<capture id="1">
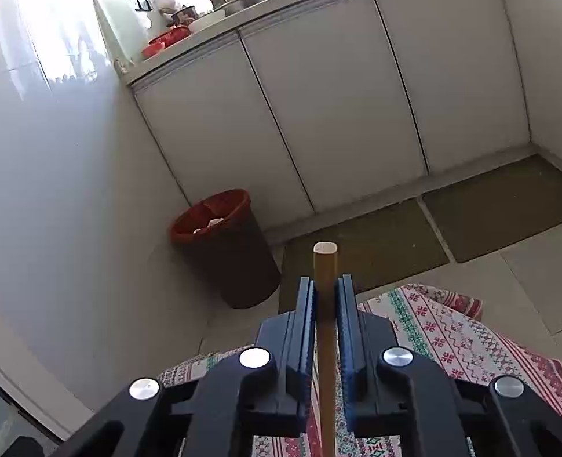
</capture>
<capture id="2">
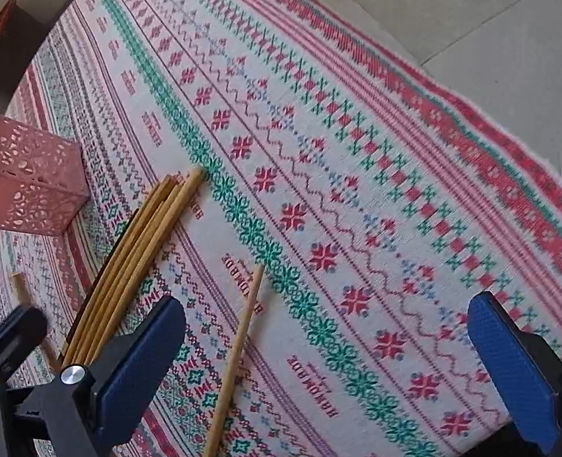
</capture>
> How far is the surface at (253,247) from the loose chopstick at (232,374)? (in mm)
77 millimeters
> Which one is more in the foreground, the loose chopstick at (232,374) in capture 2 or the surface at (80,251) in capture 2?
the loose chopstick at (232,374) in capture 2
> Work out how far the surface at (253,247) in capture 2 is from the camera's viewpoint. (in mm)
204 millimeters
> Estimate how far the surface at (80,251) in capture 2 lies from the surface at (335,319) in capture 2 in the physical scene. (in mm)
234 millimeters
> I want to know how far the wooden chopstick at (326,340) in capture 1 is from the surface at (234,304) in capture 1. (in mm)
989 millimeters
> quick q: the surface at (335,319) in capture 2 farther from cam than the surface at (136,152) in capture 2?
no
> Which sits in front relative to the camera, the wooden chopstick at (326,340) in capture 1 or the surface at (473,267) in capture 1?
the wooden chopstick at (326,340) in capture 1
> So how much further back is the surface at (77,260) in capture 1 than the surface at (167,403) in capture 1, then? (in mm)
601 millimeters
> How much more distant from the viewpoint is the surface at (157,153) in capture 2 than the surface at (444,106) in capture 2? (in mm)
74 millimeters
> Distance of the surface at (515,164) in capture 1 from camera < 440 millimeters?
no
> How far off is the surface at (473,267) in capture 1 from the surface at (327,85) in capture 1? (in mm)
642 millimeters
